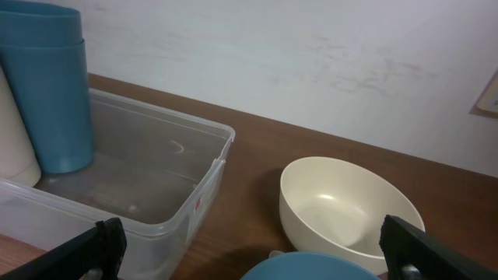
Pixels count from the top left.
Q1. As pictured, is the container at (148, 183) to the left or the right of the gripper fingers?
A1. left

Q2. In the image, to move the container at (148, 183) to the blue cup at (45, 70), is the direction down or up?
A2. up

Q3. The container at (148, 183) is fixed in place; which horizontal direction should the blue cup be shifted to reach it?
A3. right

